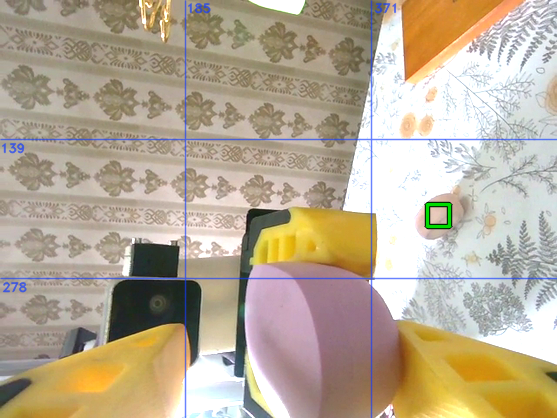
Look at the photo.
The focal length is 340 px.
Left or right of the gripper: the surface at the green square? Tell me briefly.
Right, that's it.
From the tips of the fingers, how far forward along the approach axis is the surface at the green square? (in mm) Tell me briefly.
About 253 millimeters along the axis.
